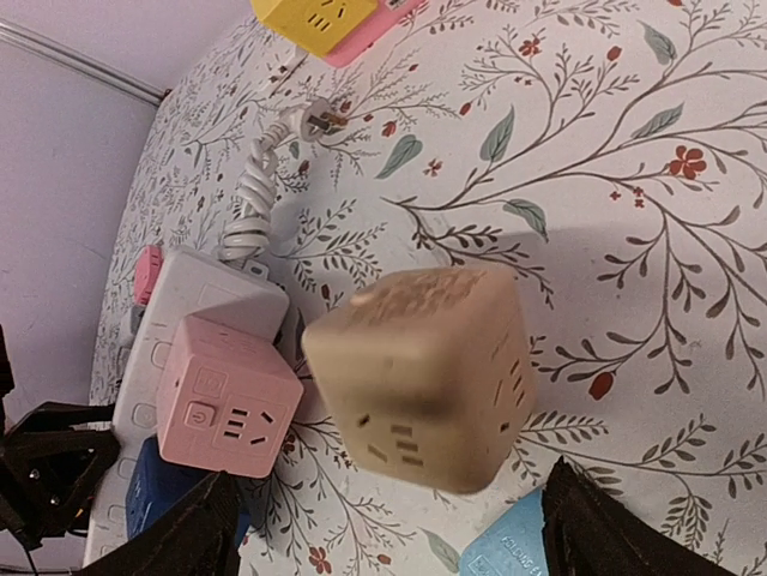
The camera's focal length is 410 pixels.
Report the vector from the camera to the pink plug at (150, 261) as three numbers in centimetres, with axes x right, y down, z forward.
(-27.5, -2.9, 42.3)

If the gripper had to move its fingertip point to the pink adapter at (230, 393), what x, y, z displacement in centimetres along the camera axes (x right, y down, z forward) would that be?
(-7.1, -0.4, 7.8)

